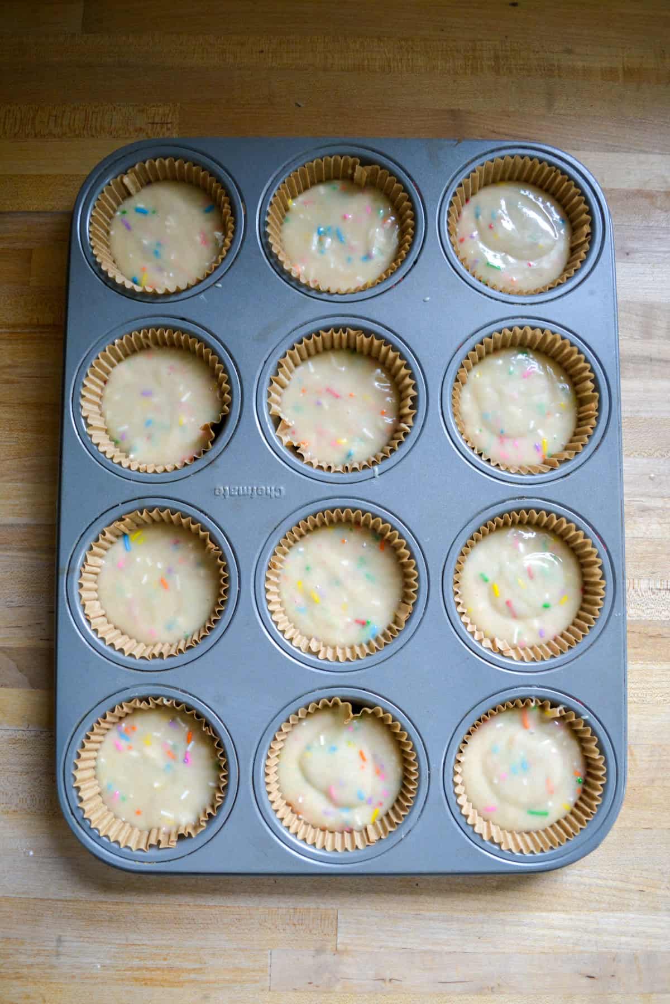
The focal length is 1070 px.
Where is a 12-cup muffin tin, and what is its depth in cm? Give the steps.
Position in the image: (297, 489)
Edges: (338, 143), (343, 870)
Size in pixels = √((343 − 338)² + (870 − 143)²) = 727 px
Real size ≈ 34.8 cm
Distance from the camera = focal length × real size / size in pixels = 1070 × 34.8 / 727 = 51.2 cm
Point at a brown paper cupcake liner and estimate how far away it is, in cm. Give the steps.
Position in the image: (94, 787)
Edges: (118, 705), (152, 845)
Size in pixels = √((152 − 118)² + (845 − 705)²) = 144 px
Real size ≈ 6.8 cm
Distance from the camera = focal length × real size / size in pixels = 1070 × 6.8 / 144 = 50.5 cm
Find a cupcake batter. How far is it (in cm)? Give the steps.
Position in the image: (339, 769)
Edges: (280, 754), (400, 785)
Size in pixels = √((400 − 280)² + (785 − 754)²) = 124 px
Real size ≈ 5.9 cm
Distance from the camera = focal length × real size / size in pixels = 1070 × 5.9 / 124 = 50.9 cm
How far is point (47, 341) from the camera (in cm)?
54.9
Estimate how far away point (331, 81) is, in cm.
56.1
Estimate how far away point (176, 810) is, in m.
0.504
